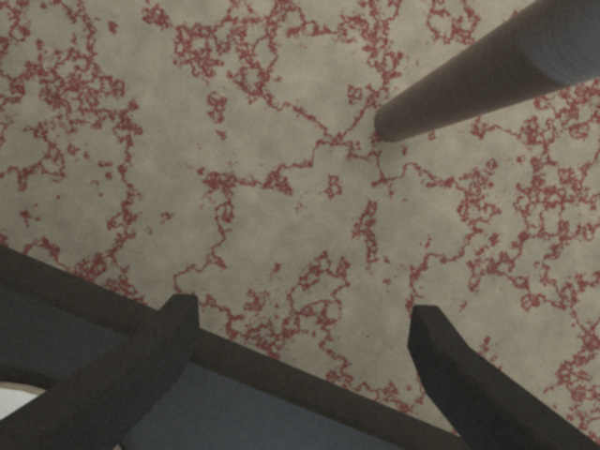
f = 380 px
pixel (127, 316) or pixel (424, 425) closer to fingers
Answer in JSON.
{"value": "pixel (127, 316)"}

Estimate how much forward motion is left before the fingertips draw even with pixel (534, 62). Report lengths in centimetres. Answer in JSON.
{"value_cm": 26.2}

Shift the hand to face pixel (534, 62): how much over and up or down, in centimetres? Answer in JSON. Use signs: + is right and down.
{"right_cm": 20.6, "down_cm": -11.2}

